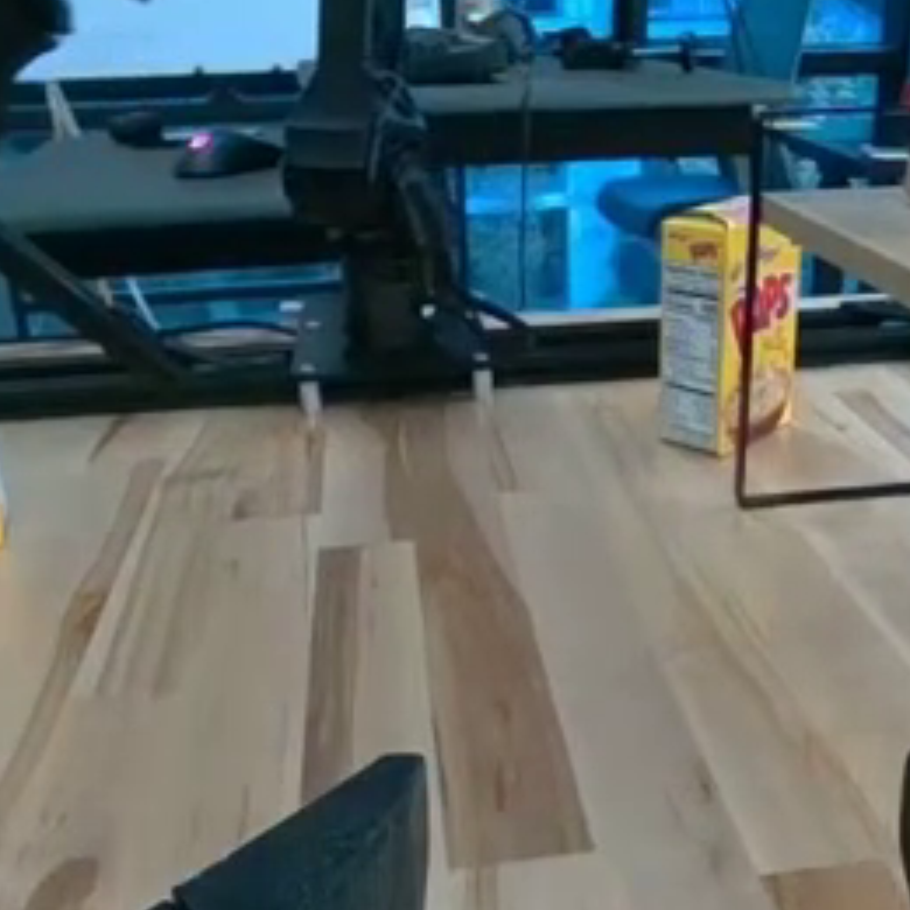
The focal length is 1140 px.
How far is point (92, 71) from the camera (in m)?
3.02
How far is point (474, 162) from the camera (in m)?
1.05
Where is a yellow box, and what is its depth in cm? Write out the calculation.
Position in the image: (708, 309)
Edges: (727, 453), (732, 201)
Apparent span = sqrt((732 - 727)^2 + (453 - 201)^2) = 252 px
True span ≈ 13.0 cm
Depth = focal length * true span / apparent span = 1140 * 13.0 / 252 = 58.8 cm
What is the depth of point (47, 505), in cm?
57.6
